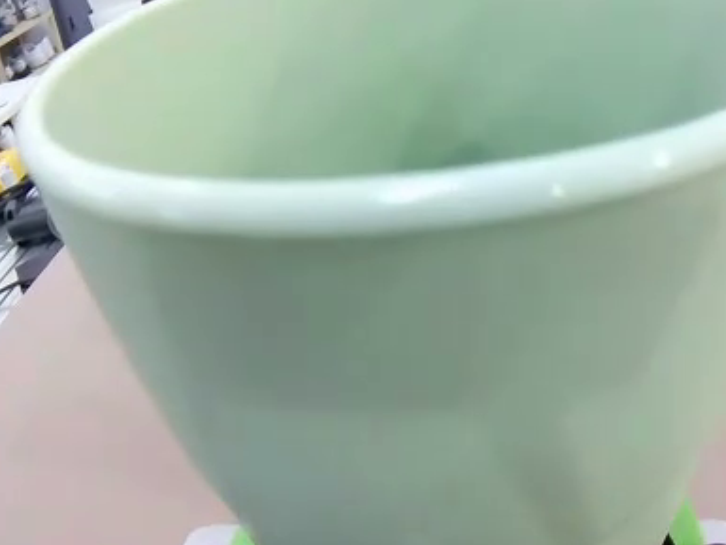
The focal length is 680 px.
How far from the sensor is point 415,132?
0.120 m

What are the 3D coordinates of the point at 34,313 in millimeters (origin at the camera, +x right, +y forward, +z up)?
(-172, 332, -22)

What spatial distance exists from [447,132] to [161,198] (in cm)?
7.7

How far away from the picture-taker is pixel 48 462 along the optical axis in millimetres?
245

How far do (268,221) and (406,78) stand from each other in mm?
75

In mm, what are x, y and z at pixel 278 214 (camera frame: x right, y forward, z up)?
(-6, 48, 4)

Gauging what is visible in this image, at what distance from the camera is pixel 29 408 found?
0.895 ft

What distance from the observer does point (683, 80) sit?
0.087m

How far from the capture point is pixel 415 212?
4.6 centimetres

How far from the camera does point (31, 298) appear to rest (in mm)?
344

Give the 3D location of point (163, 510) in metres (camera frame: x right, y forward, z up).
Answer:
(-0.070, 0.219, -0.080)

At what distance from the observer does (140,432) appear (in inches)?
9.88

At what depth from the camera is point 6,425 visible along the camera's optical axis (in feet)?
0.876

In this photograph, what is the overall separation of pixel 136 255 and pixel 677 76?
0.077 meters

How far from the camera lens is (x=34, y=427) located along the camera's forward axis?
262 millimetres
